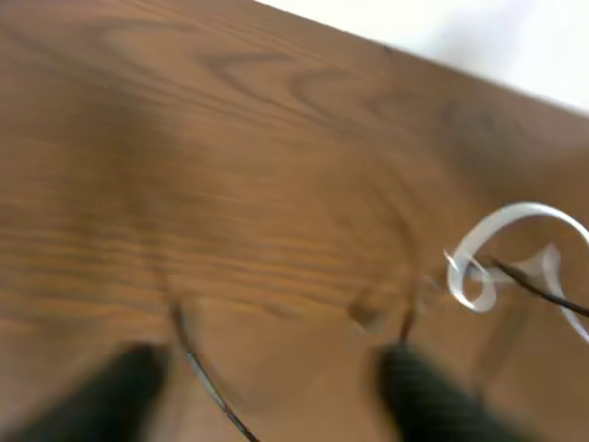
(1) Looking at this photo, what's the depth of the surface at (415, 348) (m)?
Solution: 0.412 m
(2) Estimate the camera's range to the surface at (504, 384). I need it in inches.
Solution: 18.1 in
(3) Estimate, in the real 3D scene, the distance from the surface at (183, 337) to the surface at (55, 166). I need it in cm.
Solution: 16.2 cm
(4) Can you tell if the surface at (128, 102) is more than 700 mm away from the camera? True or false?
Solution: false
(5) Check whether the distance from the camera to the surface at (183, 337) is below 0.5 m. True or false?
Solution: true
